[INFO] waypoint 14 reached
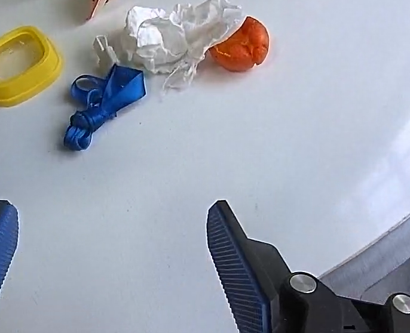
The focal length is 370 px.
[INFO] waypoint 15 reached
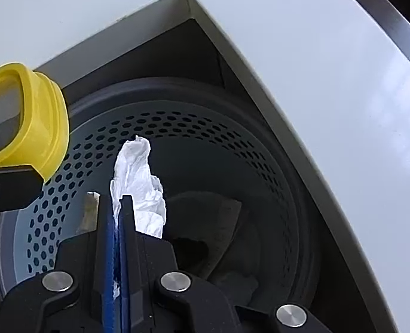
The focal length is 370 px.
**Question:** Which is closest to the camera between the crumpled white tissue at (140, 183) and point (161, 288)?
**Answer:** point (161, 288)

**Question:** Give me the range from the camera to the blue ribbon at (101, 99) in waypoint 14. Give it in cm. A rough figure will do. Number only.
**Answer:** 24

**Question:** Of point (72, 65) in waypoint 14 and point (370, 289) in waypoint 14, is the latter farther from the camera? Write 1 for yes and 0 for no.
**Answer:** 0

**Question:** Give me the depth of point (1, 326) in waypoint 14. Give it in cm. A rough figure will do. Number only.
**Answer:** 18

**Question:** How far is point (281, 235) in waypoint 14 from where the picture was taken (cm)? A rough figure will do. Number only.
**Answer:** 21

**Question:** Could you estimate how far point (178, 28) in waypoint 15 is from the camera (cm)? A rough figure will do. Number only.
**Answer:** 27

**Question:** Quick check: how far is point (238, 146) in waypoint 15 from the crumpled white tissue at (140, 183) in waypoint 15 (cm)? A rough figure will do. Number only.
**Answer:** 20

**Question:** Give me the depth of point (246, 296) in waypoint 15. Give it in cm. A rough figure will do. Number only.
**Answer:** 39

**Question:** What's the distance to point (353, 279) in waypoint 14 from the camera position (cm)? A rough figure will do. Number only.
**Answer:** 20

